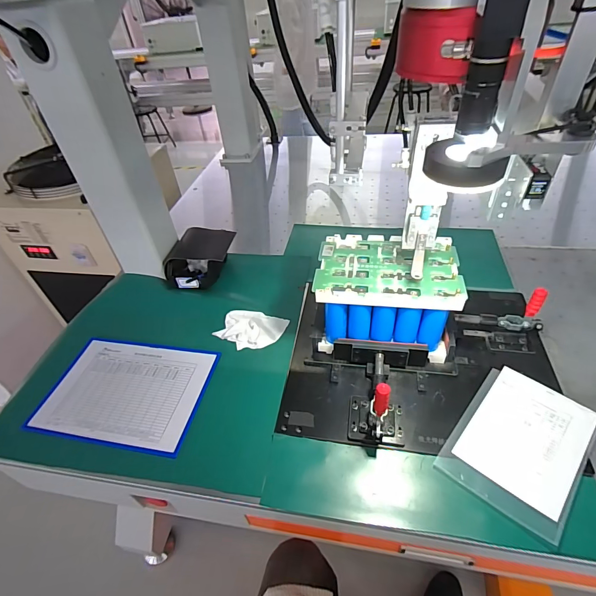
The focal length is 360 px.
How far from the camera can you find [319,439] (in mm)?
577

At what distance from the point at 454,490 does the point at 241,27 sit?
1.519 meters

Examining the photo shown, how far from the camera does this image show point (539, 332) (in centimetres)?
70.8

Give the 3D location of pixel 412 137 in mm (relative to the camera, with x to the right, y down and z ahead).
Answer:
(159, -223, 509)

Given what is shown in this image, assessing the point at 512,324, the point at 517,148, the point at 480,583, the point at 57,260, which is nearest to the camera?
the point at 517,148

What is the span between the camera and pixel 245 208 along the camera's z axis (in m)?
1.629

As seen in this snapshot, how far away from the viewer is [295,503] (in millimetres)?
531

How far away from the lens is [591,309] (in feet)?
2.411

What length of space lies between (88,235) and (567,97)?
1272mm

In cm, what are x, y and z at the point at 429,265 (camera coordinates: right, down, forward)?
(23.3, -5.8, 64.4)

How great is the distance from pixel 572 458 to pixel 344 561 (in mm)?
759

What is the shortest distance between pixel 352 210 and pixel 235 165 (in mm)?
597

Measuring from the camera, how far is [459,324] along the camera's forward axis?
2.273ft

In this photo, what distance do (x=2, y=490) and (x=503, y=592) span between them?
1649mm

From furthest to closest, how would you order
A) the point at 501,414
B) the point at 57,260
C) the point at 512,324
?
the point at 57,260
the point at 512,324
the point at 501,414

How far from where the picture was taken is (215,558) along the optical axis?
115.9 centimetres

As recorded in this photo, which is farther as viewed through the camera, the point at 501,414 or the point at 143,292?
the point at 143,292

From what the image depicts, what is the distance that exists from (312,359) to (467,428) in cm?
29.0

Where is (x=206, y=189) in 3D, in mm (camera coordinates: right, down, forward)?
(-351, -415, 1379)

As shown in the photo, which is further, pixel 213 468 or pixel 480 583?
pixel 480 583

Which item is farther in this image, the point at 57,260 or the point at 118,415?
the point at 57,260

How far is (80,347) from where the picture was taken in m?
0.755

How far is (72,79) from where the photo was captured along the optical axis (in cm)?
61.6
